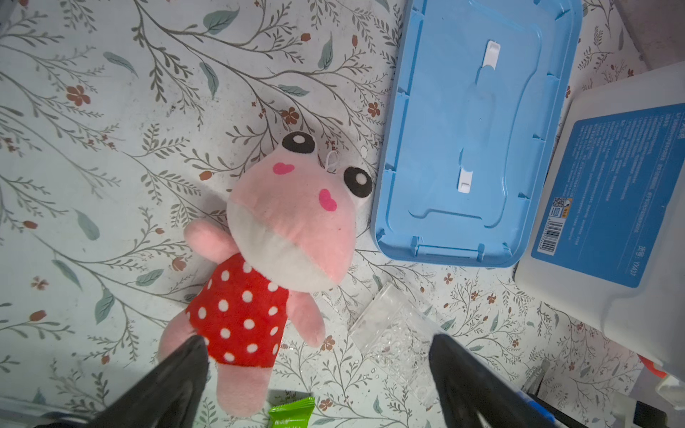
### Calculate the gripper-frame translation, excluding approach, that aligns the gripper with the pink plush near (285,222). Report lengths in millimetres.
For the TCP to aim directly at the pink plush near (285,222), the required in-plane correction is 22 millimeters left and 11 millimeters up.

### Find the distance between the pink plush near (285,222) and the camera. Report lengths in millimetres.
The pink plush near (285,222) appears at a camera distance of 159 millimeters.

